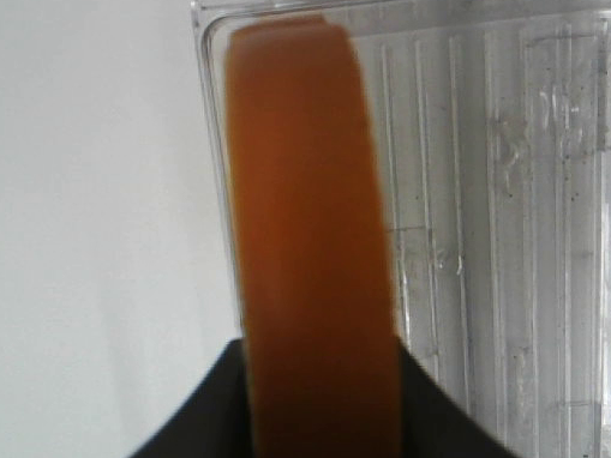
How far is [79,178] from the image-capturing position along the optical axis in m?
0.224

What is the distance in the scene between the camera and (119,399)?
0.243 meters

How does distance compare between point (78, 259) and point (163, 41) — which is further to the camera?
point (78, 259)

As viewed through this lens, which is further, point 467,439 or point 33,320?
point 33,320

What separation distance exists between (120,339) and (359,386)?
6.98 inches

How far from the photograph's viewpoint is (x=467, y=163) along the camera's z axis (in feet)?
0.675

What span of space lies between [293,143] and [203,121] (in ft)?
0.463

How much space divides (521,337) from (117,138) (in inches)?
6.49

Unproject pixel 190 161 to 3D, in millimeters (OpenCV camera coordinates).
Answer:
(-42, -25, 217)

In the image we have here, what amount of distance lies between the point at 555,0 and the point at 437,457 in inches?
6.46

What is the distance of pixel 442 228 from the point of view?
21.2 cm

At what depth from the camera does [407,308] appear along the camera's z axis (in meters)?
0.221

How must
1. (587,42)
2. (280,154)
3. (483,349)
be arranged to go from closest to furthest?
(280,154) → (587,42) → (483,349)

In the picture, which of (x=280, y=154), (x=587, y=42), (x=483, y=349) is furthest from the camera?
(x=483, y=349)

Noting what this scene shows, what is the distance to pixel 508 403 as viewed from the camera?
22.3 centimetres

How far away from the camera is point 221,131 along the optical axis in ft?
0.699

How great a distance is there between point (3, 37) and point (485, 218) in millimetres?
184

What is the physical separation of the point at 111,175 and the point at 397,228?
108 mm

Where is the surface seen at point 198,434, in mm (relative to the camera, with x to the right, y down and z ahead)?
(-15, 28, 82)

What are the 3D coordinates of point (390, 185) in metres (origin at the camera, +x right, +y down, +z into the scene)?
(0.030, -0.016, 0.211)

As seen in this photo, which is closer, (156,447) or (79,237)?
(156,447)

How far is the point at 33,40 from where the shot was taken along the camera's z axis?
0.702 ft

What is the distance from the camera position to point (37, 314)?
0.239 m
